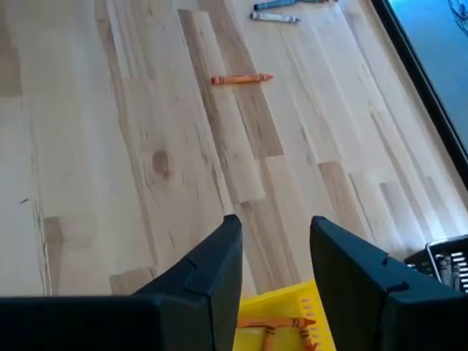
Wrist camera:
- the orange-red crayon @ (251, 78) depth along approach from the fingertips (mm): 346
- end effector lateral offset to the orange-red crayon @ (251, 78) (mm): 12 left
